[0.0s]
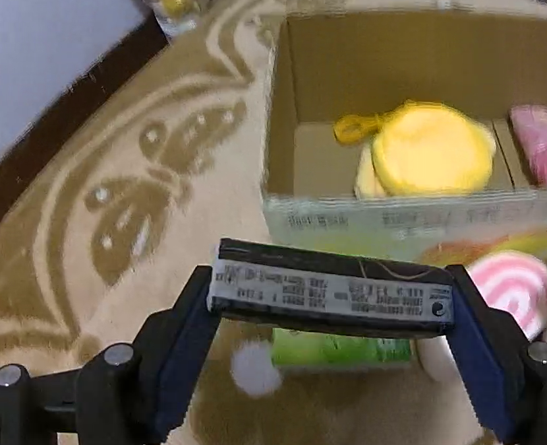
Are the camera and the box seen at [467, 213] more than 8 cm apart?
yes
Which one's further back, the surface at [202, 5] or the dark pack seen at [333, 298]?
The surface at [202, 5] sits farther back.
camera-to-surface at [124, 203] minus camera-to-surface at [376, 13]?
About 10.6 cm further away.
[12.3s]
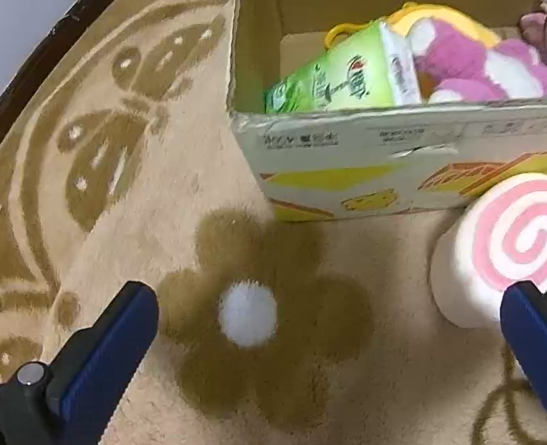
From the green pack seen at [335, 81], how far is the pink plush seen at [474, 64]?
Roughly 6.5 cm in a straight line.
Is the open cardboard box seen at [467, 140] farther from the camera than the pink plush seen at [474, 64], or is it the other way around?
I think the pink plush.
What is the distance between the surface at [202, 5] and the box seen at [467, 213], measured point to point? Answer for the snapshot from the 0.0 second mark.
That's roughly 116.3 cm.
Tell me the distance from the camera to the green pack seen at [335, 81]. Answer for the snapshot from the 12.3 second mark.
Close to 15.9 cm.
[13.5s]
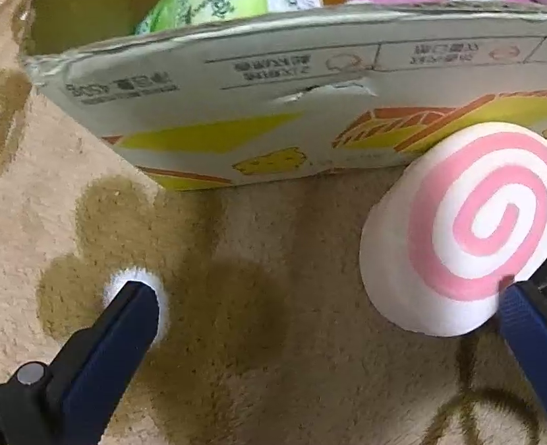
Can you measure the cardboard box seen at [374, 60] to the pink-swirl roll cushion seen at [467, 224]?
They're about 6.1 cm apart.
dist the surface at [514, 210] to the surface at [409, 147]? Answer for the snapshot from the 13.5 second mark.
Around 4.7 cm.
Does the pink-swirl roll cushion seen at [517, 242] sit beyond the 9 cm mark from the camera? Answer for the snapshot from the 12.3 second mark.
yes
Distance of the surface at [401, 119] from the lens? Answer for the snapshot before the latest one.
Estimated at 12.2 cm.
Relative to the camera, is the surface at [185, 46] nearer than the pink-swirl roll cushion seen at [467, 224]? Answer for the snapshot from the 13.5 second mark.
yes
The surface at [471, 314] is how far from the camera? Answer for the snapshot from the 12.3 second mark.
Looks like 16.1 cm.
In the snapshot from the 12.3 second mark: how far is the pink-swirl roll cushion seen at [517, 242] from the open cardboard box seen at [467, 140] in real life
They're about 5.5 cm apart.
